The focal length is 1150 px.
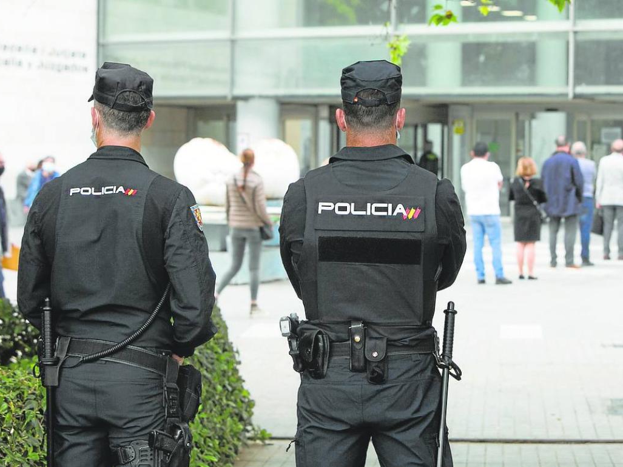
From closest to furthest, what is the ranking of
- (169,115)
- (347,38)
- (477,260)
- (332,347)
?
1. (332,347)
2. (477,260)
3. (347,38)
4. (169,115)

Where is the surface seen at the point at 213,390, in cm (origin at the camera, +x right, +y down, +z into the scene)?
(-49, 80, 582)

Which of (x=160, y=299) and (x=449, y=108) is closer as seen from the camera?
(x=160, y=299)

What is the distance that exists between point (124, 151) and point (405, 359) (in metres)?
1.12

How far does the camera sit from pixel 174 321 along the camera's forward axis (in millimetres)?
3635

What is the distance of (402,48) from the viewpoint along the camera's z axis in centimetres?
911

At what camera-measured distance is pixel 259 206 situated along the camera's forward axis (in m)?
11.8

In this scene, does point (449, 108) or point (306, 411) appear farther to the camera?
point (449, 108)

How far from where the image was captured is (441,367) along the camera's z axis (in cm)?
357

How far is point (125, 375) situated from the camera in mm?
3560

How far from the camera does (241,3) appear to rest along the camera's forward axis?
81.7 feet

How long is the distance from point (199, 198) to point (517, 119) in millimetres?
11786

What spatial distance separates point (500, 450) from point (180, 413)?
3.31 meters

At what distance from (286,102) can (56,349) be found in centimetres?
2193

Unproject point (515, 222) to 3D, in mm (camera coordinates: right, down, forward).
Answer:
(2625, -144, 14681)

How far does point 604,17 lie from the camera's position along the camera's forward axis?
874 inches

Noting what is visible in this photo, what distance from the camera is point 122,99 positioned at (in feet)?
12.0

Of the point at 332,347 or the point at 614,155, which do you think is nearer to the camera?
the point at 332,347

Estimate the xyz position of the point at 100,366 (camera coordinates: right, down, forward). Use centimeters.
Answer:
(-66, 41, 358)

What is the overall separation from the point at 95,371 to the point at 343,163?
1013mm

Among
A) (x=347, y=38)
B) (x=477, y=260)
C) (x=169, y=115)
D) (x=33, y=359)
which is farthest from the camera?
(x=169, y=115)

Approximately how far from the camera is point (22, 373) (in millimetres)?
4612

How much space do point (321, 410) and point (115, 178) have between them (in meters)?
0.98
